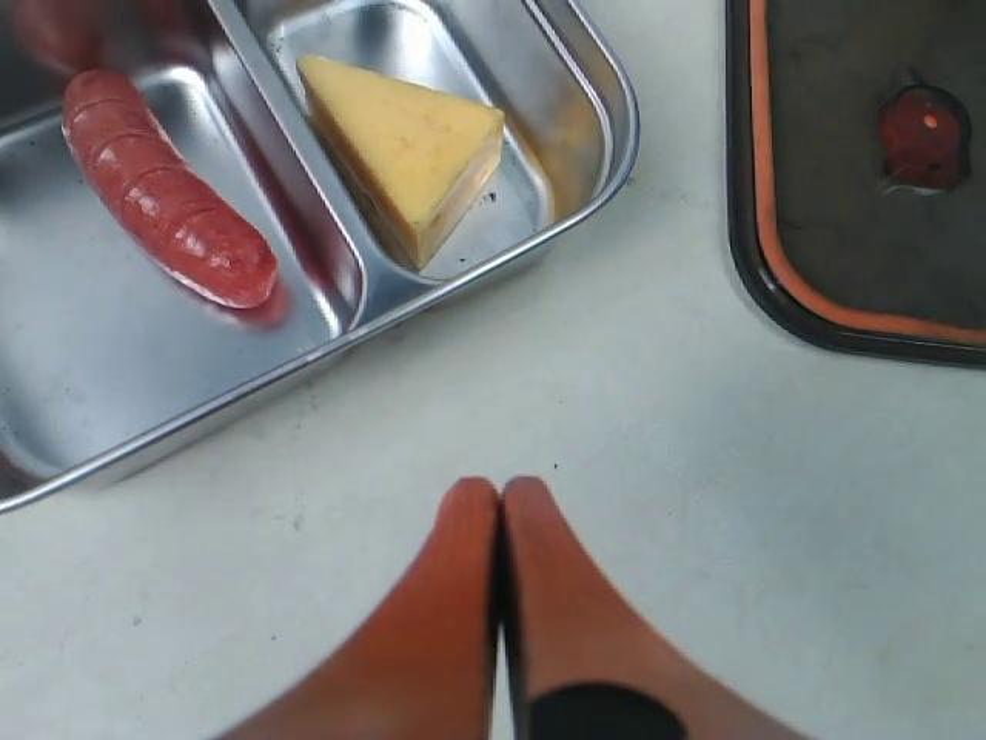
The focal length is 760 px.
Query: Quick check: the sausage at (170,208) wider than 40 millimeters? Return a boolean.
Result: false
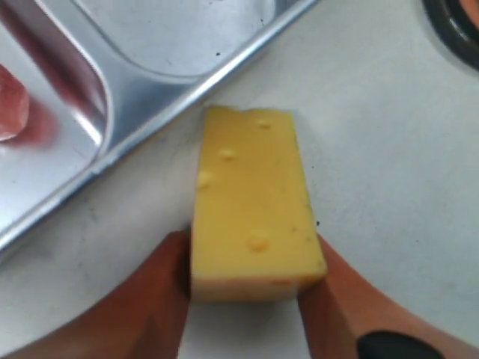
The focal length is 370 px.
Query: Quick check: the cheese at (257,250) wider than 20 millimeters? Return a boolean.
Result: true
